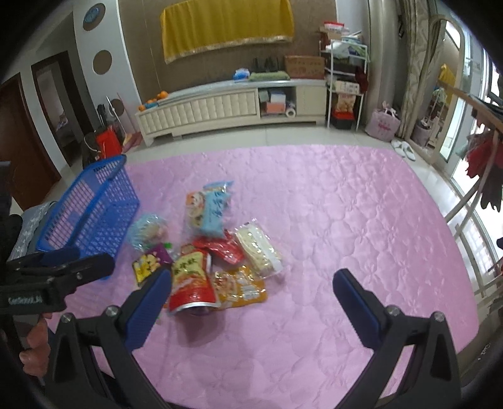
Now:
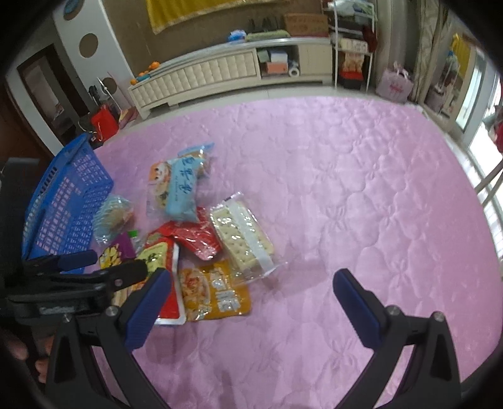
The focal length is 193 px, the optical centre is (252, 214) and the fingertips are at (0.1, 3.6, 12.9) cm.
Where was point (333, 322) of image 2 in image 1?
[325, 305]
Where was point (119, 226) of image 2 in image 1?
[154, 238]
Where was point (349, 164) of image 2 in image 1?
[334, 200]
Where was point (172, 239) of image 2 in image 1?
[205, 250]
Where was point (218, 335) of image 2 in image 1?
[242, 318]
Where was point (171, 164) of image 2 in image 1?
[206, 194]
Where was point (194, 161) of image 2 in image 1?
[223, 194]
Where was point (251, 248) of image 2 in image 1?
[267, 256]
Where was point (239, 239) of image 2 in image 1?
[258, 250]
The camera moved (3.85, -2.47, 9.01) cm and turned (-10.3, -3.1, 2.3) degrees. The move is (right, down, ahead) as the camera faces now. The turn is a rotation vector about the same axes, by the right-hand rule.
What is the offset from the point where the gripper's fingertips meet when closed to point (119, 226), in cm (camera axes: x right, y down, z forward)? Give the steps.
In image 1: (154, 238)
Lens distortion: too large to triangulate
Estimated depth ≈ 23.6 cm
Right of the camera ≈ -19.8 cm
Down from the camera ≈ 1.9 cm
Offset = (right, down, depth) - fingertips = (-19.8, 1.9, 23.6) - (0.1, 3.6, 12.9) = (-19.9, -1.7, 10.7) cm
Is that point where the fingertips would close? no
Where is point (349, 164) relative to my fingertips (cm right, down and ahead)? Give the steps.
In image 1: (334, 200)
Lens distortion: too large to triangulate
Estimated depth ≈ 23.8 cm
Right of the camera ≈ 13.5 cm
Down from the camera ≈ -6.9 cm
Offset = (right, down, depth) - fingertips = (13.5, -6.9, 23.8) - (0.1, 3.6, 12.9) = (13.4, -10.5, 10.9) cm
Is that point where the fingertips would close? no
